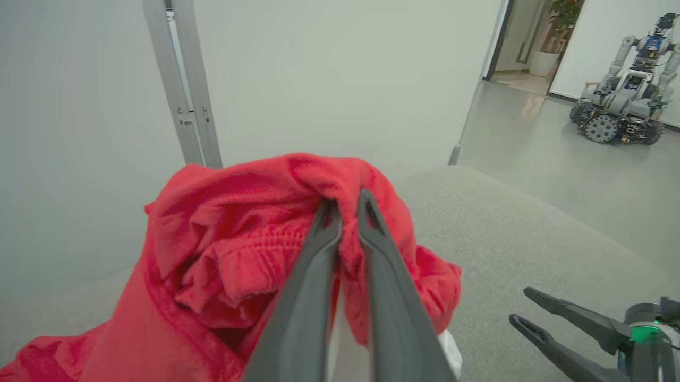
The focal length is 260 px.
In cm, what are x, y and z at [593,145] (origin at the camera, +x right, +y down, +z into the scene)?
(203.6, -30.5, 200.4)

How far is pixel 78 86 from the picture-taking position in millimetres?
422

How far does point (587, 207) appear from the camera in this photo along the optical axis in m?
1.329

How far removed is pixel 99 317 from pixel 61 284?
0.443m

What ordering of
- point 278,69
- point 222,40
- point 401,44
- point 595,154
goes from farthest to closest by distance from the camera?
point 595,154, point 401,44, point 278,69, point 222,40

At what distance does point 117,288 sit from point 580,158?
8.207ft

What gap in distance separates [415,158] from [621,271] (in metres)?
0.688

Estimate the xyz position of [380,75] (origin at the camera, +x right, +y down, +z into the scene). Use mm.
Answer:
(116, -311, 749)

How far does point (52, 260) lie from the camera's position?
52.0 centimetres

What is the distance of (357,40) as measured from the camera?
660 mm

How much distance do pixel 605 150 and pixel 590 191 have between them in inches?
32.54

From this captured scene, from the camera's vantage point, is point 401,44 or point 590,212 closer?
point 401,44

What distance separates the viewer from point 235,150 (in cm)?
63.1

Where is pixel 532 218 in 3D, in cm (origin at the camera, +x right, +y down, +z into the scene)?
(38.7, 7.1, 51.3)

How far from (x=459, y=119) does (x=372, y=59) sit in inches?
21.40

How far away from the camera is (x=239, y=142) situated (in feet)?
2.059

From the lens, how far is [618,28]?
2.545 metres

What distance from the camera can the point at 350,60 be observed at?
2.220ft

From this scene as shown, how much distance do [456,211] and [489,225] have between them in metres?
0.062

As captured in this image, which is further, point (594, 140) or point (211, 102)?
point (594, 140)

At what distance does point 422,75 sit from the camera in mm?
833

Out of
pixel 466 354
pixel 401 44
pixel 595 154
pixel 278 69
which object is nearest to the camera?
pixel 466 354

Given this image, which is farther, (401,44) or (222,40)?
(401,44)
